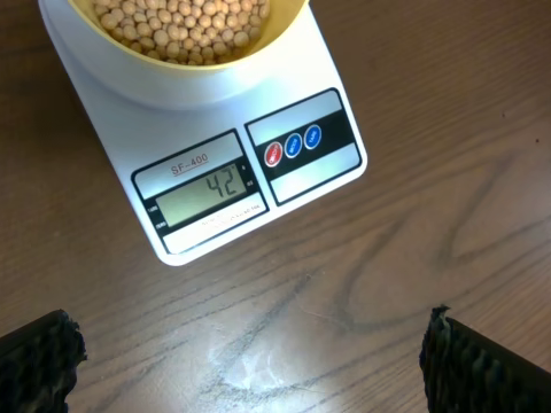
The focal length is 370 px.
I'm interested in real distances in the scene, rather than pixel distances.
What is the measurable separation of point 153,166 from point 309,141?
0.321 feet

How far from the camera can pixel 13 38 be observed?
0.682 ft

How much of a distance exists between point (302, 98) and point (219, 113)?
0.178ft

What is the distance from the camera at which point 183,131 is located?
212 mm

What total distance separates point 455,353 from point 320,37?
0.208 m

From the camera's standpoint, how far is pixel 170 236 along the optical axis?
0.706 feet

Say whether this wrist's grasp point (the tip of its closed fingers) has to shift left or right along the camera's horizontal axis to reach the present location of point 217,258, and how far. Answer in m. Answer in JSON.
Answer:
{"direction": "left", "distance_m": 0.032}

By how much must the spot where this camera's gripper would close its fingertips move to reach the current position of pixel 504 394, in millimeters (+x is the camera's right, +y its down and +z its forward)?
(50, 2, -22)

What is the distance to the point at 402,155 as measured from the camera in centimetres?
28.3

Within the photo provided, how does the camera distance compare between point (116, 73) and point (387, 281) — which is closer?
point (116, 73)

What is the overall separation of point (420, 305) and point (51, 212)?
0.262 metres

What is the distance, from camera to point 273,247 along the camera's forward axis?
252mm

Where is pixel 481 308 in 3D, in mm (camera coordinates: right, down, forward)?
(162, 80, 302)

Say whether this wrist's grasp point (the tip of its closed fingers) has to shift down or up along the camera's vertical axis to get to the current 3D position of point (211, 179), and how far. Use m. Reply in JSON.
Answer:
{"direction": "up", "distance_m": 0.050}

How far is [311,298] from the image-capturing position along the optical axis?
0.259 m

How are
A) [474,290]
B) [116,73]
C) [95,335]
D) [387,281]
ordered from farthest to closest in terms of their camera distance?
[474,290] → [387,281] → [95,335] → [116,73]

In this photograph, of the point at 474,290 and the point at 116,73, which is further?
the point at 474,290

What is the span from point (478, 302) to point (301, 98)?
0.700 feet

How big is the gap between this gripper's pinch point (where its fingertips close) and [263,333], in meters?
0.162

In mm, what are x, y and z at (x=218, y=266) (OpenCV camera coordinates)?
(-37, 39, 240)

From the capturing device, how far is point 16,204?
8.13 inches

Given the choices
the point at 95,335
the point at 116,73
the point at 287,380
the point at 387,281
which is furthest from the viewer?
the point at 387,281

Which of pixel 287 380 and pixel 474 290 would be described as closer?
pixel 287 380

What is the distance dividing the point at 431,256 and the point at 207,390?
0.617 feet

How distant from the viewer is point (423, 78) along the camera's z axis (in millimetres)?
290

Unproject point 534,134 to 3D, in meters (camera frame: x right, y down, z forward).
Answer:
(0.216, -0.060, 0.322)

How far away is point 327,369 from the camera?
262mm
